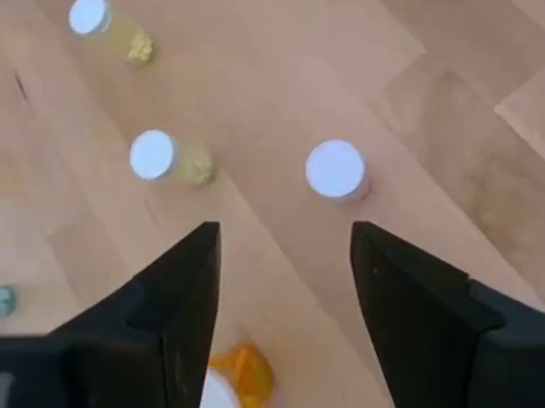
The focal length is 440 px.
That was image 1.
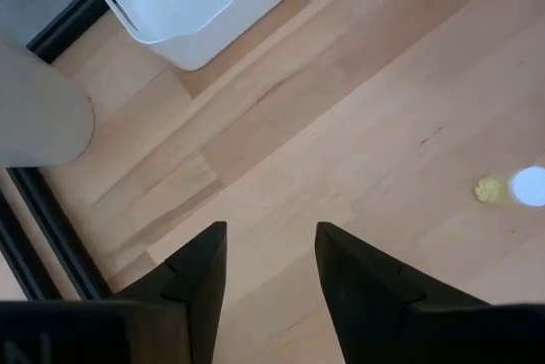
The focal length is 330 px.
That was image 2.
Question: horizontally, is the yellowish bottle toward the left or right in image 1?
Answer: Left.

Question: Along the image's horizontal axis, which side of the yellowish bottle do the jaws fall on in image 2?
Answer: Left.

